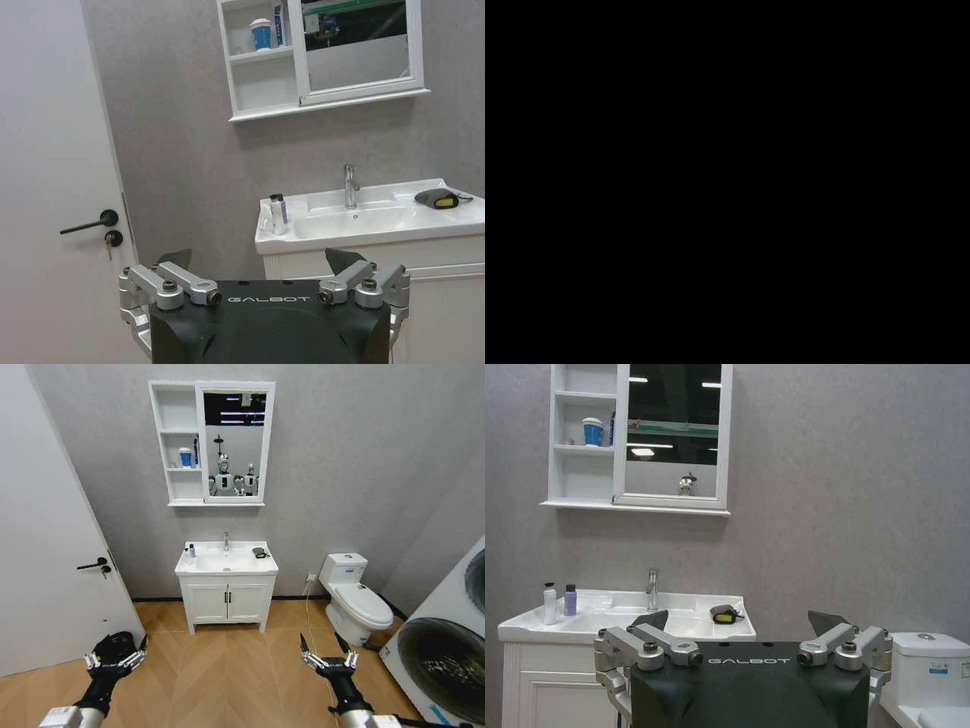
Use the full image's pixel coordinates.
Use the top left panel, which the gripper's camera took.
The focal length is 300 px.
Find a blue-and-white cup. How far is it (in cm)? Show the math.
Location: (261, 34)
Edges: (259, 18), (264, 49)
Span in the image = sqrt((264 - 259)**2 + (49 - 18)**2) = 31 px
True span ~ 11.7 cm
Distance = focal length * true span / span in the image = 300 * 11.7 / 31 = 113.2 cm
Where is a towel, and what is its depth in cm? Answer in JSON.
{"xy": [436, 199], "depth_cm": 107.9}
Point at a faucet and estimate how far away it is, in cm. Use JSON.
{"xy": [348, 187], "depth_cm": 124.0}
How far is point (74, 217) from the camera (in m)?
0.855
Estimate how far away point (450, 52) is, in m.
1.161
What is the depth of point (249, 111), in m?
1.260
